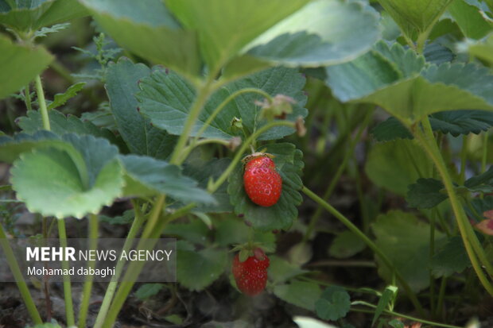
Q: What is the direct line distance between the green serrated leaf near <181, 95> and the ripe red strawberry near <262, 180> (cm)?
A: Roughly 6.7 cm
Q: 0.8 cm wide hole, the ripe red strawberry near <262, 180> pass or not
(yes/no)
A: No
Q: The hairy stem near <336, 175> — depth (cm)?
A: Roughly 61.6 cm
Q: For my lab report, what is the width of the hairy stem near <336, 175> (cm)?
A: Roughly 0.3 cm
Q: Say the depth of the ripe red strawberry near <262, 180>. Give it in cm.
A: Roughly 44.6 cm
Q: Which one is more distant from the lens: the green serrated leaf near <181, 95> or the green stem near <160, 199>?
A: The green serrated leaf
